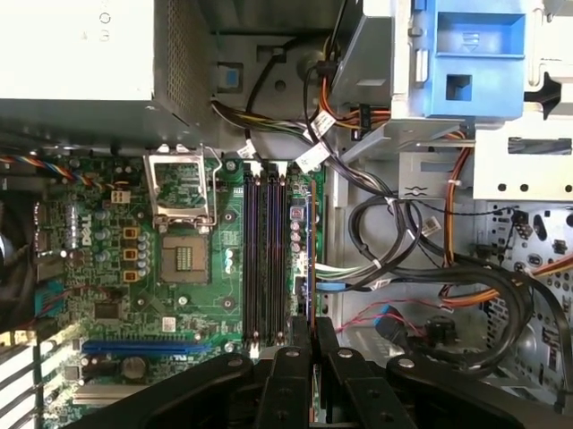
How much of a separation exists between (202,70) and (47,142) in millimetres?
139

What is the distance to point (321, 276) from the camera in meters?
0.27

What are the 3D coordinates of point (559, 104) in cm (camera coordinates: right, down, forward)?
(11.8, -5.0, 15.2)

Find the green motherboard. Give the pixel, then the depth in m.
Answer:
(225,296), 0.306 m

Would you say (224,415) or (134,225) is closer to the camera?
(224,415)

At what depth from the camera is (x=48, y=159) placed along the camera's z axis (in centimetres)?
29.5

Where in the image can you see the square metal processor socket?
(186, 259)

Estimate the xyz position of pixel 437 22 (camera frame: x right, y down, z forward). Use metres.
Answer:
(0.061, -0.080, 0.143)

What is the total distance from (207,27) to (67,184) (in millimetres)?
174

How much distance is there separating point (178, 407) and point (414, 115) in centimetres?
14.1

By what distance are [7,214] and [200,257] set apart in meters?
0.14

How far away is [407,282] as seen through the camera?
0.32 m

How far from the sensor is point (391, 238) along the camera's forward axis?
31.7 cm

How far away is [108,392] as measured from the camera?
11.71 inches

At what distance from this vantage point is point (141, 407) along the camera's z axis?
0.08 metres

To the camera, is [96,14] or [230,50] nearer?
[96,14]

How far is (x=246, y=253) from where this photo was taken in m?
0.30

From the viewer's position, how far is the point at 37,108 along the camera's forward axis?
0.17m

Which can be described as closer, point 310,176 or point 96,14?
point 96,14
